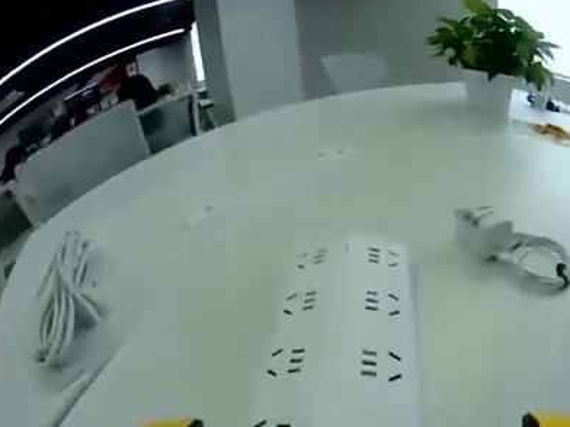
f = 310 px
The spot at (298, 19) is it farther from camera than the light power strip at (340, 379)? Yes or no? Yes.
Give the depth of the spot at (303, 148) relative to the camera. About 0.551 m.
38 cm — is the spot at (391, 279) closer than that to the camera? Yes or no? Yes.
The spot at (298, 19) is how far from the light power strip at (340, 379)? About 3.146 m.
